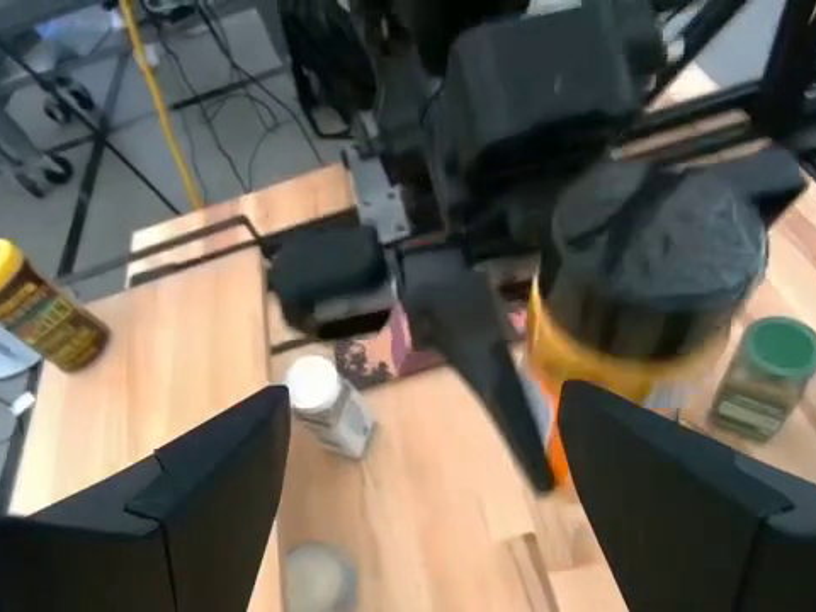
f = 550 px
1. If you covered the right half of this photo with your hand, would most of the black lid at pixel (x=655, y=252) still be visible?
No.
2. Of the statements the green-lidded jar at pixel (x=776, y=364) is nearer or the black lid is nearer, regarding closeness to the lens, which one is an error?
The green-lidded jar is nearer.
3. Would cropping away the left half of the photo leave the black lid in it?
Yes.
